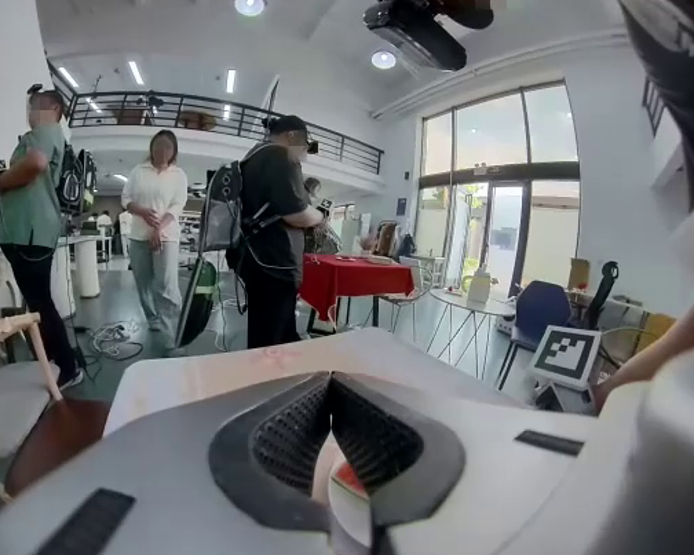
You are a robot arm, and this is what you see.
[INFO] depth of pixel <271, 112>: 11.7 ft
[INFO] lens-to-backpack at pixel <223, 210> distance: 2.4 ft
[INFO] the railed mezzanine at pixel <215, 114> camera depth: 10.6 ft
[INFO] depth to the red-clothed table: 4.4 ft
